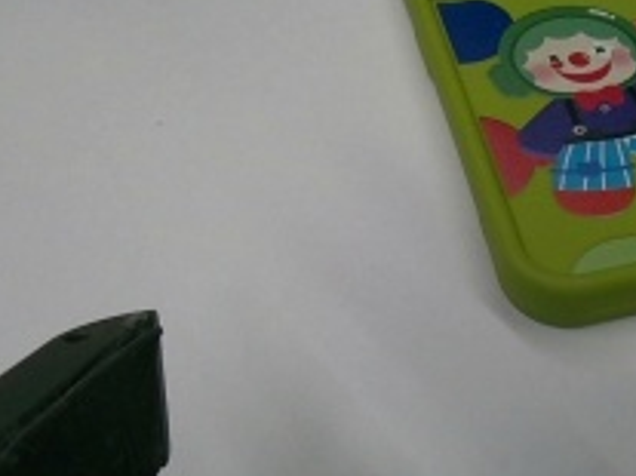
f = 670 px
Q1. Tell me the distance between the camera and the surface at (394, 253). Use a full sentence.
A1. The distance between the lens and the surface at (394, 253) is 16.0 centimetres.

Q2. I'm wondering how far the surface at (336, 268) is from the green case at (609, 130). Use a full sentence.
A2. A straight line from the green case at (609, 130) to the surface at (336, 268) would be 7.4 centimetres long.

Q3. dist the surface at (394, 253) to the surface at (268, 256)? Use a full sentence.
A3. Going straight from the surface at (394, 253) to the surface at (268, 256) covers 3.1 centimetres.

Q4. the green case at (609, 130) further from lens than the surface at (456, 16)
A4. No.

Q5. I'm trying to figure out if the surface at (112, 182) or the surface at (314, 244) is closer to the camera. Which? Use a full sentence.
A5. Out of the surface at (112, 182) and the surface at (314, 244), closest to the camera is the surface at (314, 244).

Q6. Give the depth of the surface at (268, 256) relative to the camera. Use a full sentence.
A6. The distance from the camera to the surface at (268, 256) comes out to 16.8 centimetres.

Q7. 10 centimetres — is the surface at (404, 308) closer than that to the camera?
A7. No.

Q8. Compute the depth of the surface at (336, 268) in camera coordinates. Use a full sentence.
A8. From where the picture was taken, the surface at (336, 268) is about 16.1 centimetres away.

